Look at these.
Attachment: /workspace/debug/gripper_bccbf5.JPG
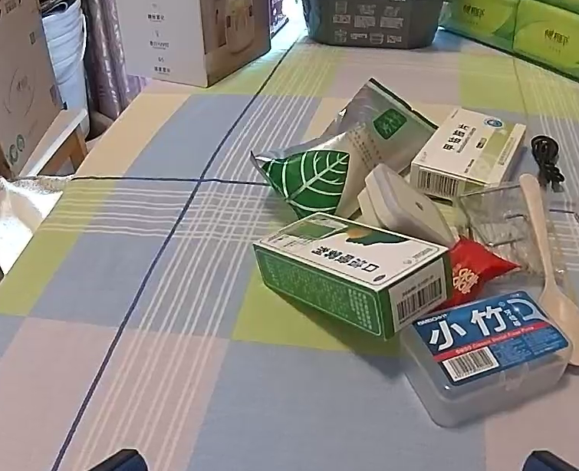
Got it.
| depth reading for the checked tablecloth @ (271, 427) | 29 cm |
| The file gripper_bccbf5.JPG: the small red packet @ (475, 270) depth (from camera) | 33 cm |
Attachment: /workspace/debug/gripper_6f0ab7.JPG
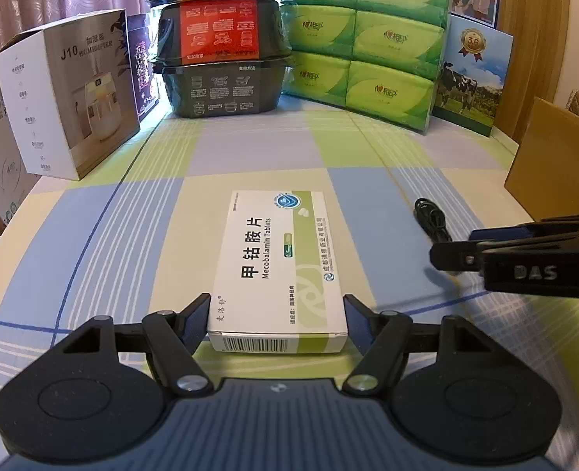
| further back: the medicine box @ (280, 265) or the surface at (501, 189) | the surface at (501, 189) |
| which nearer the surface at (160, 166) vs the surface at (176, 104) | the surface at (160, 166) |
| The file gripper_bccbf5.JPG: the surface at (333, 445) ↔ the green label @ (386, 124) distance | 28 cm |
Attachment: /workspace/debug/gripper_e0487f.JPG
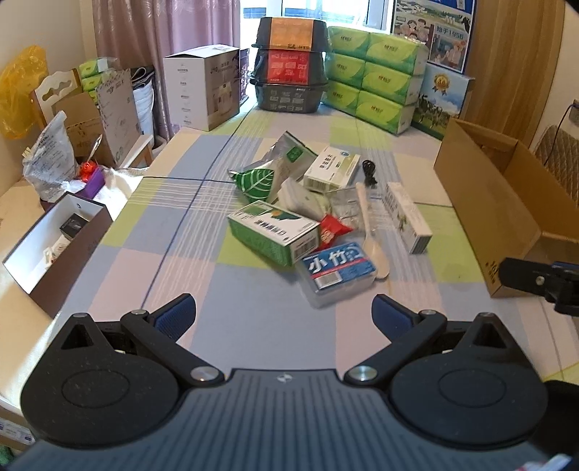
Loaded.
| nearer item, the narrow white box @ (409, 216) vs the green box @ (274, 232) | the green box |
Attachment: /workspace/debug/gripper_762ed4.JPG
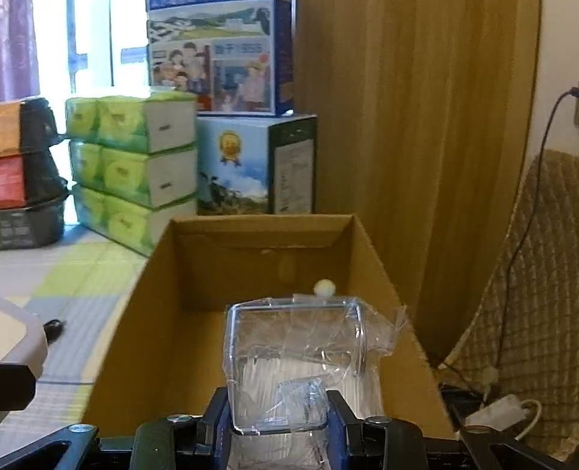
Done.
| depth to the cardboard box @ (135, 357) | 35 cm |
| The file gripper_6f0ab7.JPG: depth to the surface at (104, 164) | 29 cm |
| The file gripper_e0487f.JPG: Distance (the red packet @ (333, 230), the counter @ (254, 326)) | 15 cm |
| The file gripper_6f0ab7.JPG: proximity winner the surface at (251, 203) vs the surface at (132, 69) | the surface at (251, 203) |
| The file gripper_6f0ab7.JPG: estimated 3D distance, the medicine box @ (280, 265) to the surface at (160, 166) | 21 cm |
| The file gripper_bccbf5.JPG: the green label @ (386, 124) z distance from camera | 47 cm |
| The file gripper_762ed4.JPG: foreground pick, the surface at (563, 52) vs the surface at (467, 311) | the surface at (563, 52) |
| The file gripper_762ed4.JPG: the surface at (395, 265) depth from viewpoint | 95 cm |
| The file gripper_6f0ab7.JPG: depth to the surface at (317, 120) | 40 cm |
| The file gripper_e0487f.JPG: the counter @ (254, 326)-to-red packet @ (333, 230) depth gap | 6 cm |
